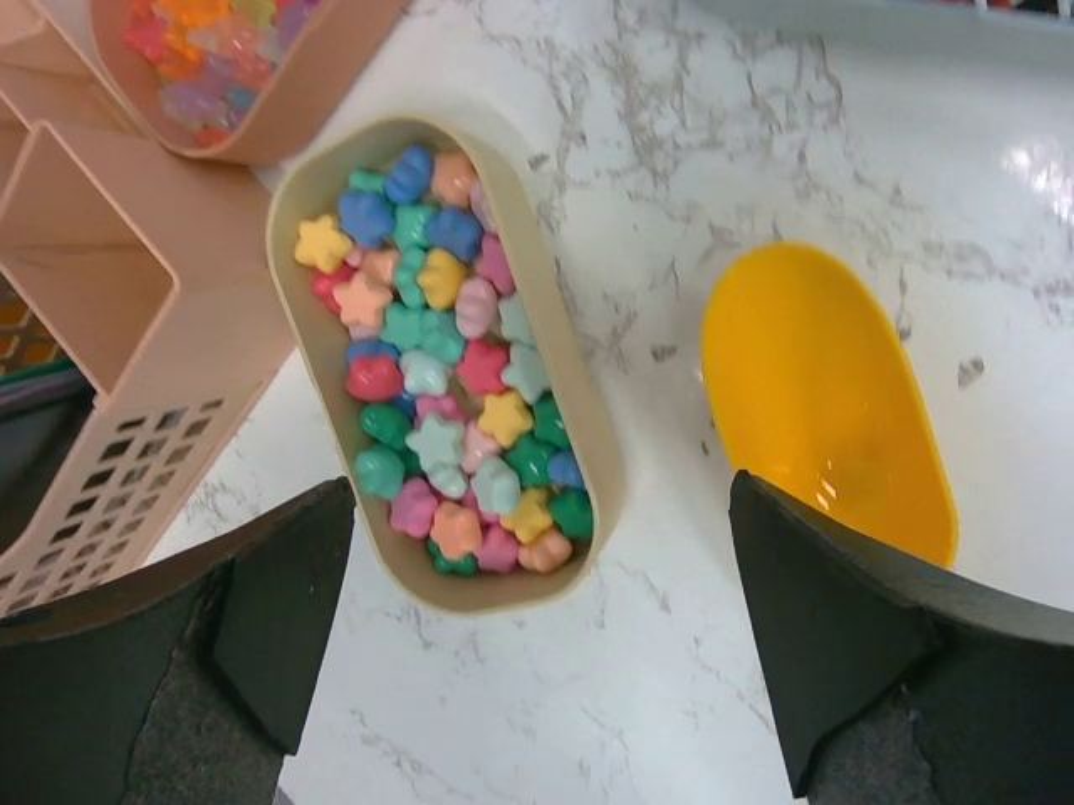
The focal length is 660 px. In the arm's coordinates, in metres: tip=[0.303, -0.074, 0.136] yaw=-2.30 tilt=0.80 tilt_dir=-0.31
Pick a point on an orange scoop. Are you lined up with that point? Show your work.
Orange scoop: pixel (814, 398)
Going straight down, the gripper lands at: (665, 404)
Gap right in the image ≈ 0.056 m
Gap up in the image ≈ 0.008 m
Image right, in the arm's axes = (cos(yaw), sin(yaw)) = (cos(-2.30), sin(-2.30)) = (-0.666, -0.746)
Image up, in the arm's axes = (-sin(yaw), cos(yaw)) = (0.746, -0.666)
Move = gap right * image right + gap up * image up = 0.056 * (-0.666, -0.746) + 0.008 * (0.746, -0.666) = (-0.031, -0.047) m
Goal = tip + move = (0.303, -0.074) + (-0.031, -0.047) = (0.272, -0.121) m
Length of the move = sqrt((-0.031)^2 + (-0.047)^2) = 0.056 m
Lined up (within 0.02 m)? 0.056 >= 0.02, so no
